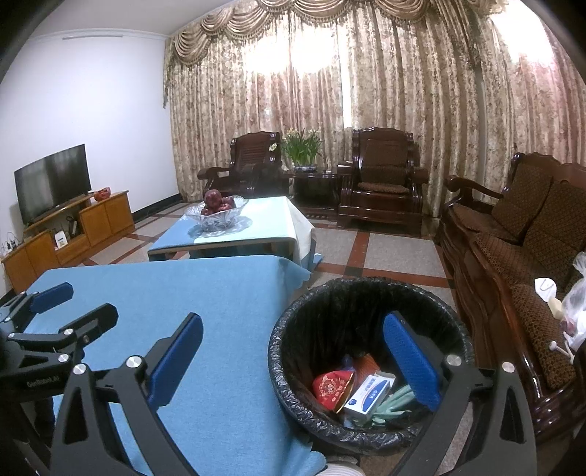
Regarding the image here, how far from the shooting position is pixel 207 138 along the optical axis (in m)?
3.152

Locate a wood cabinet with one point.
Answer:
(70, 238)

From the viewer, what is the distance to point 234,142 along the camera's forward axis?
9.285ft

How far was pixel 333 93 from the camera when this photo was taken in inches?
88.59

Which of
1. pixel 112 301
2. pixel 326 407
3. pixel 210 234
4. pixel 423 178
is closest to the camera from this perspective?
pixel 326 407

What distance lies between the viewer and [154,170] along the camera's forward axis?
320.0 cm

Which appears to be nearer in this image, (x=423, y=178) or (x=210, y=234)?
(x=210, y=234)

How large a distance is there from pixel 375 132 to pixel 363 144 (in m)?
0.208

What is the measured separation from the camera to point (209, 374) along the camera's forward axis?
0.302 meters

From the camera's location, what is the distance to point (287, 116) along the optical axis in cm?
256.7

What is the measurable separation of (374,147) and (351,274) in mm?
1661

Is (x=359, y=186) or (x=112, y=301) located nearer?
(x=112, y=301)

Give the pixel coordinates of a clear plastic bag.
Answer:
(575, 304)

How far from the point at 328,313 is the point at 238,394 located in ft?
0.793

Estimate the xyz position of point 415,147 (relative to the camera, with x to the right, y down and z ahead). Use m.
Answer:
(1.420, -1.180, 2.141)

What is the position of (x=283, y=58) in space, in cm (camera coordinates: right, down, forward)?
(-13.4, -253.5, 218.5)

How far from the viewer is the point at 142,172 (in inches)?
116.65

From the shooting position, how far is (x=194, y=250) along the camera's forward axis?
76.8 cm

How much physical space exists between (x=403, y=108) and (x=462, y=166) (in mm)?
1019
